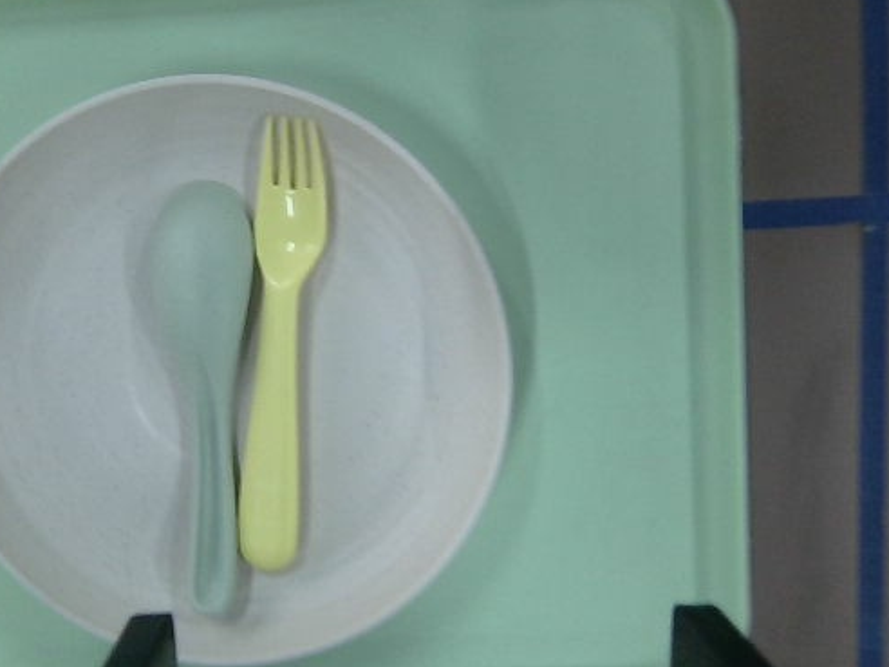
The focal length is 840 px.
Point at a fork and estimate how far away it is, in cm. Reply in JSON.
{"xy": [290, 225], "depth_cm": 29.2}
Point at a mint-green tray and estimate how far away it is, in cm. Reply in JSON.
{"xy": [559, 82], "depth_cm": 29.4}
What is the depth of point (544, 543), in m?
0.311
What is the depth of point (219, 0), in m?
0.293
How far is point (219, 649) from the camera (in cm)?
31.8
